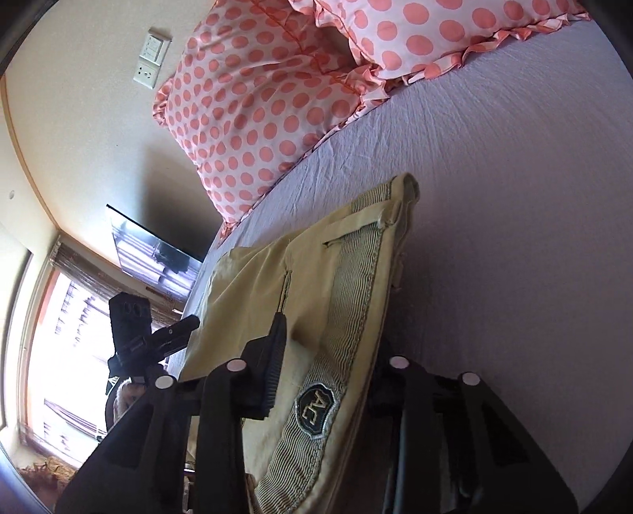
Input: Which is farther out, the surface at (441, 328) or the surface at (151, 119)?
Output: Farther: the surface at (151, 119)
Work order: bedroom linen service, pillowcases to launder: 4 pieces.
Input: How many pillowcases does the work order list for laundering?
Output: 4 pieces
Input: Please verify whether the lens is less than 6 centimeters from the point at pixel (317, 316).
Output: No.
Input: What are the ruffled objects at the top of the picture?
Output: They are polka-dotted pillows with ruffled edges.
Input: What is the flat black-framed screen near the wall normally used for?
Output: It is normally used for watching television or other video content.
Input: How far from the surface at (309, 344) is the surface at (135, 189) (cm)? No need to be exact.
Output: I'd say 115 centimeters.
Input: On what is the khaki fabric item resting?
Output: On the bed's greyish-purple sheet
